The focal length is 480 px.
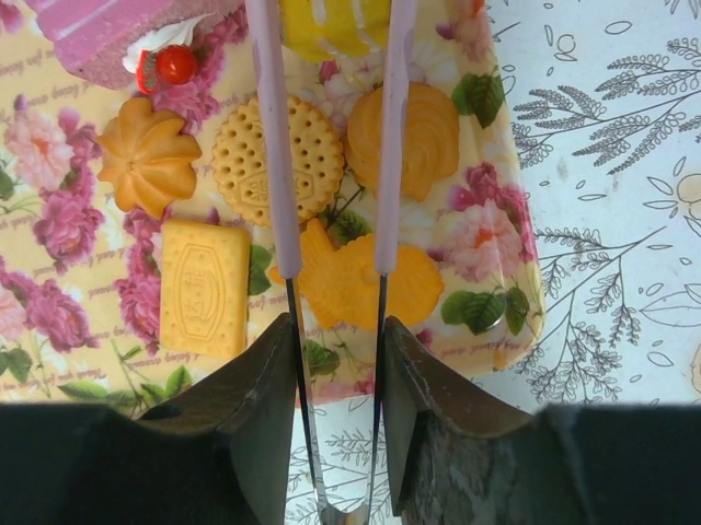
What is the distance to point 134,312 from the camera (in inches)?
8.06

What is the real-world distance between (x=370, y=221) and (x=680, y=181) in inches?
4.30

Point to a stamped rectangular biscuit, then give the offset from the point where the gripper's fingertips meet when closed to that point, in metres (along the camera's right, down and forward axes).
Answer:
(202,287), offset (-0.056, -0.010, 0.038)

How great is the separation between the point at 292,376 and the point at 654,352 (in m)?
0.143

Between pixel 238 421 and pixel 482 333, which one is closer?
pixel 238 421

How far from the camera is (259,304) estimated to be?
19.5 centimetres

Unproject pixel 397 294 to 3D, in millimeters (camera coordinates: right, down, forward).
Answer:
(17, 12, 170)

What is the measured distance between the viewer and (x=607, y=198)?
0.171 m

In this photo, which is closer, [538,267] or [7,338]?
[538,267]

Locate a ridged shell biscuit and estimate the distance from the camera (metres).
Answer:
[429,137], 0.160 metres

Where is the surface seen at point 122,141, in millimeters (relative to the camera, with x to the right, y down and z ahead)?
(-85, -45, 173)

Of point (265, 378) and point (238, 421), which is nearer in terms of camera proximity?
point (238, 421)

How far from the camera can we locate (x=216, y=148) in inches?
6.70

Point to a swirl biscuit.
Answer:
(147, 159)

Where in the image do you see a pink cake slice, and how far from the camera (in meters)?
[108, 33], 0.151 meters

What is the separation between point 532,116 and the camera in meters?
0.168

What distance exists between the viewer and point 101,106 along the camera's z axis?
0.184 meters

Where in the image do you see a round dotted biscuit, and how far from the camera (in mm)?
[240,164], 172 mm

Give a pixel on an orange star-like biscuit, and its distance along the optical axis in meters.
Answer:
[410, 287], 0.170 meters

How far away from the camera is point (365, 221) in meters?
0.181

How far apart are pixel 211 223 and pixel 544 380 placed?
0.484ft

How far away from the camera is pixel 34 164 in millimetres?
194

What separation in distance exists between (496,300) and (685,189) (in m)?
0.075
